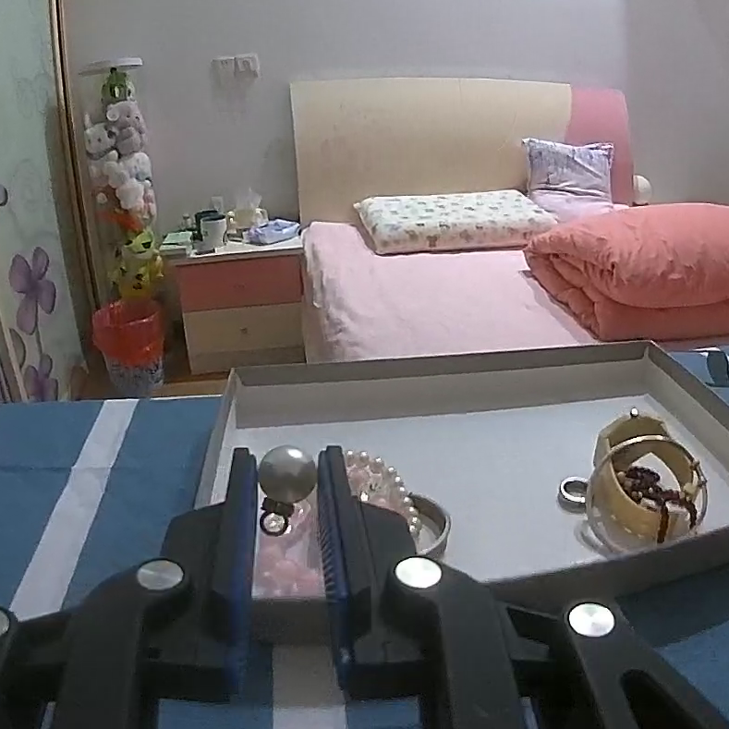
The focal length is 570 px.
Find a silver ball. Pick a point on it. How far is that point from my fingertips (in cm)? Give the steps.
Where the fingertips would meet: at (286, 475), depth: about 13.1 cm
Silver ball: at (286, 473), depth: about 12.1 cm
Forward = object depth - fingertip depth = 12.1 - 13.1 = -1.0 cm
Right of the fingertips: about 0.0 cm
Down from the fingertips: about -0.3 cm
Distance = sqrt(forward^2 + right^2 + down^2) = sqrt((-1.0)^2 + 0.0^2 + (-0.3)^2) = 1.0 cm
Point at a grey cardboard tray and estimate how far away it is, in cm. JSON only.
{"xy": [481, 435], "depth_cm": 35.0}
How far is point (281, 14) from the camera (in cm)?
194.4
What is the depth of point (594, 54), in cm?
200.0
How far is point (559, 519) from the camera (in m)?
0.267
